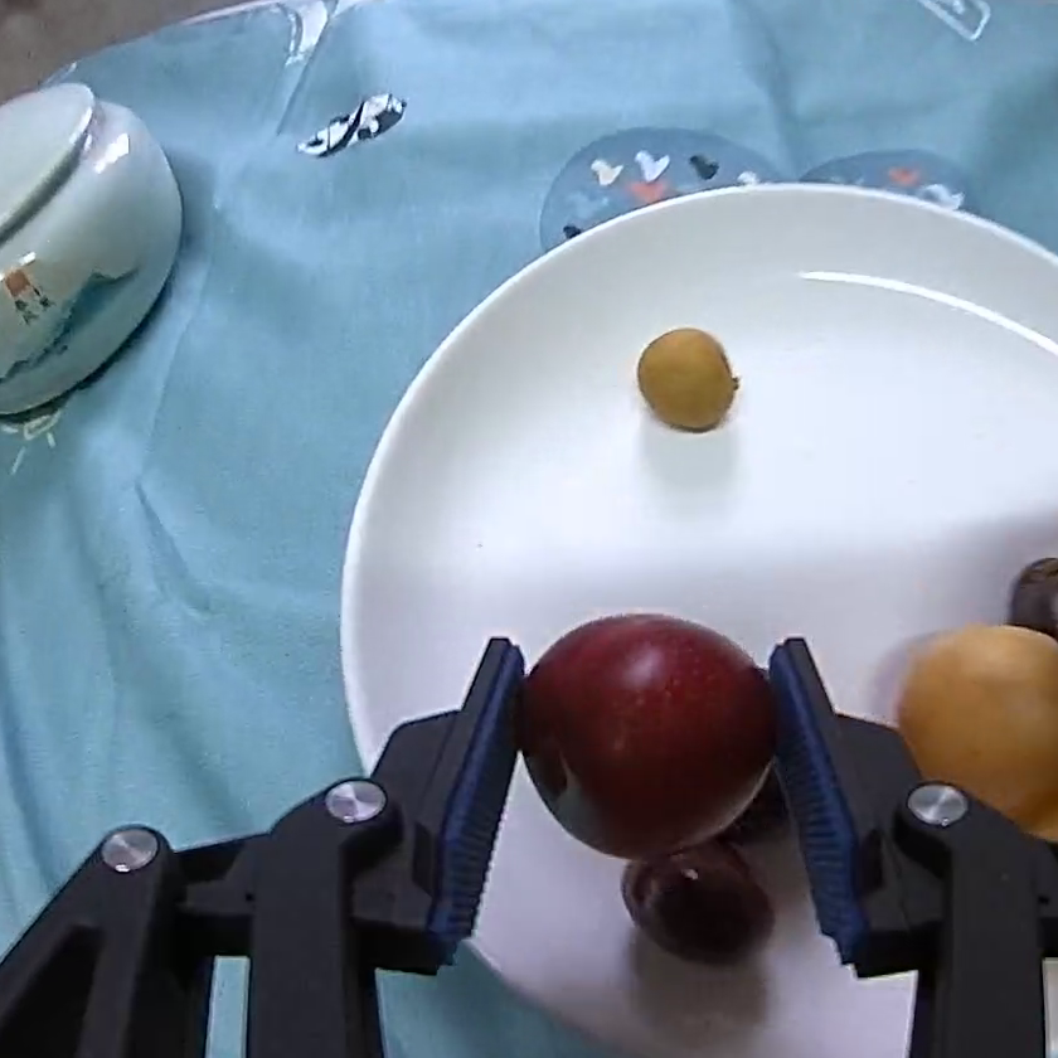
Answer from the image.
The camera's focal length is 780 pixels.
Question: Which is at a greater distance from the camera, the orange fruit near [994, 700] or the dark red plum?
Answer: orange fruit

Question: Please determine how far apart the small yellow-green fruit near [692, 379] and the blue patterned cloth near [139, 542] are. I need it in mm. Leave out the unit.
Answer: 178

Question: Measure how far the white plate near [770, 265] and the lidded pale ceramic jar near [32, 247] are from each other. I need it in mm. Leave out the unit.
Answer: 250

